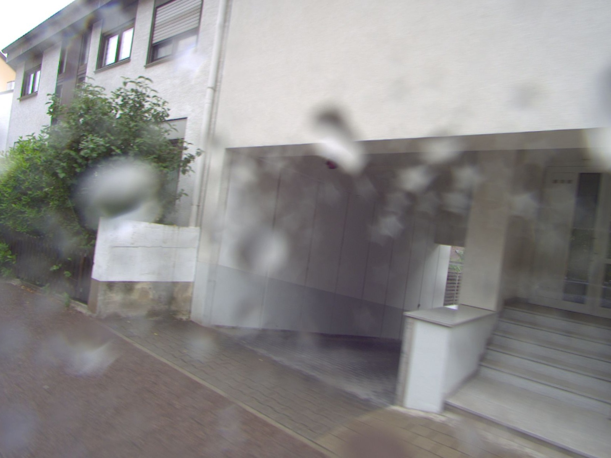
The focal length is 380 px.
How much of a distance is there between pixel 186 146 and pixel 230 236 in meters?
1.81

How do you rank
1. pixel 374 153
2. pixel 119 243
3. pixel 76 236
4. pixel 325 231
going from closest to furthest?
pixel 374 153 → pixel 119 243 → pixel 76 236 → pixel 325 231

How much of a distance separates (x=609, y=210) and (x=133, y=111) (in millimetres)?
7524

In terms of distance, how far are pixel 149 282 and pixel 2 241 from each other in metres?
3.62

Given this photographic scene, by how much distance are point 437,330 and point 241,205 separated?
32.4 ft

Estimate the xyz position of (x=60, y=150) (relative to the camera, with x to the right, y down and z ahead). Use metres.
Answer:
(-3.63, -1.12, 5.72)

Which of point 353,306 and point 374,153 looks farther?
point 353,306

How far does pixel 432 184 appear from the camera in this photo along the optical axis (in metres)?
9.91

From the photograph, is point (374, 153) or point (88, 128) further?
point (88, 128)

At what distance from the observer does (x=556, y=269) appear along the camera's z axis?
627 cm

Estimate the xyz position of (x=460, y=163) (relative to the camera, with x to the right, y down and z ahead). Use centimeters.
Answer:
(309, -124, 745)

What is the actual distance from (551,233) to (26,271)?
897 cm

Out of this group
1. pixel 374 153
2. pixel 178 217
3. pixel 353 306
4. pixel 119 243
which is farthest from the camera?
pixel 353 306

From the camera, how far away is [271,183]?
703cm

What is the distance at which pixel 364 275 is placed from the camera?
32.8ft

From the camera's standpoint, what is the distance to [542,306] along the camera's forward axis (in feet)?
20.7

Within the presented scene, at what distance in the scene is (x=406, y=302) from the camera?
12.3 meters

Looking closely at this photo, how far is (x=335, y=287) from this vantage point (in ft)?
29.4

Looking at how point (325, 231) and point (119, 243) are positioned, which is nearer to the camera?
point (119, 243)

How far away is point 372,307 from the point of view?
34.6 ft

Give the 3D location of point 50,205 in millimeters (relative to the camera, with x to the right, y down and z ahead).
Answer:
(-3990, -349, 6032)

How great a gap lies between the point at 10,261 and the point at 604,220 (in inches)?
394

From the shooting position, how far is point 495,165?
5.36 m
